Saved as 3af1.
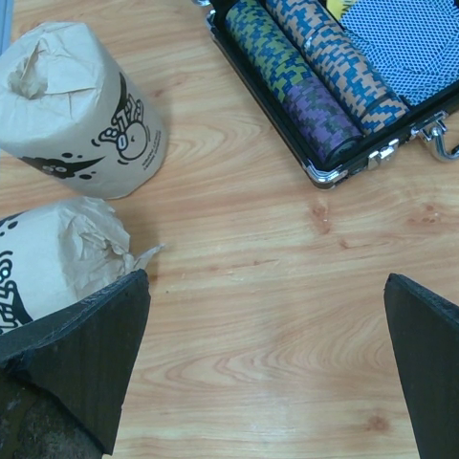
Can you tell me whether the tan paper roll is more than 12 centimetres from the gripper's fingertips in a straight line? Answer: Yes.
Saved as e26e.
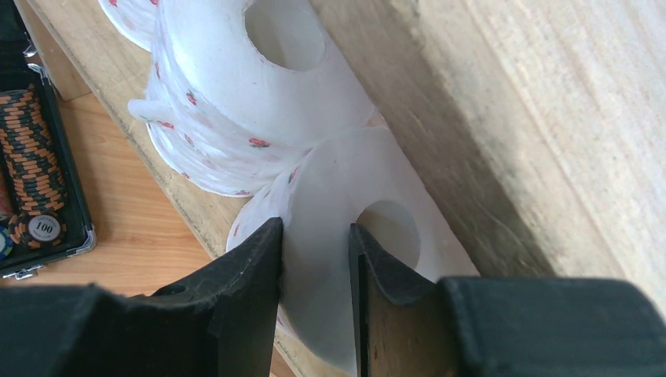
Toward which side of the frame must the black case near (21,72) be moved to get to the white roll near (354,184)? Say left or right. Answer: Right.
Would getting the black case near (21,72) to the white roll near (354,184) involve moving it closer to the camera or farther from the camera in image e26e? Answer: Closer.
